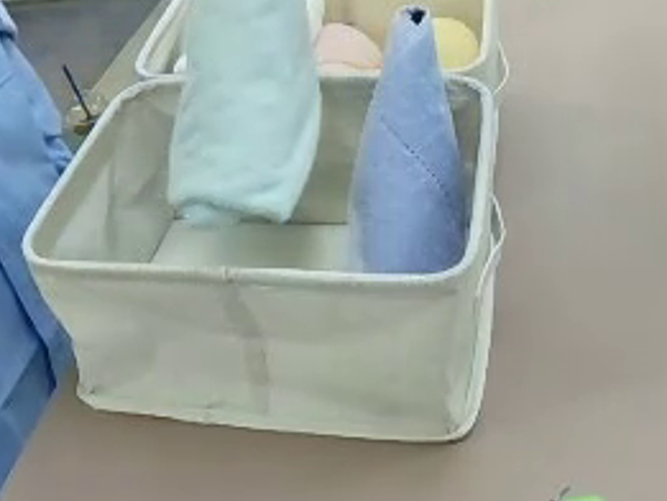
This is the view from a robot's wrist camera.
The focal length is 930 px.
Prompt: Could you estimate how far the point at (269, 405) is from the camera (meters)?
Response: I'd say 0.589 meters.

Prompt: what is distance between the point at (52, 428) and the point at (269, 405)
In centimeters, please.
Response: Estimated: 15.7 centimeters.

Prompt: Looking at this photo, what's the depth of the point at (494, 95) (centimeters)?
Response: Approximately 63.3 centimeters.

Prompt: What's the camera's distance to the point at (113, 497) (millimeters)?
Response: I'd estimate 567 millimeters.

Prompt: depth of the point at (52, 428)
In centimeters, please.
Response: 61.4 centimeters from the camera.

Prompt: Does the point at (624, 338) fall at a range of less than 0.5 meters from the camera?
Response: no

